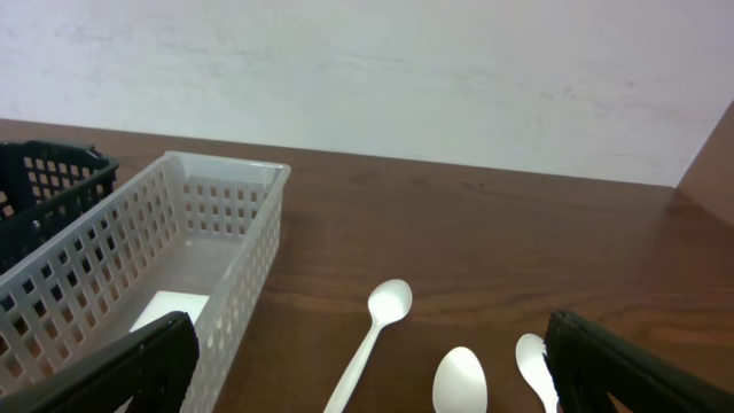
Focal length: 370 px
What's the remaining forward stroke to the spoon at 460,384 (cm)? Just the number. Answer: 11.8
how far away is the white basket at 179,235 from the camera in this shot
[cm] Just the number. Answer: 38.2
What's the left-right and up-down distance between where the gripper is pointing and the spoon at 460,384 (cm)? Answer: right 6.9 / down 15.8
The white basket sits on which side of the fingers, left or right? Answer: left
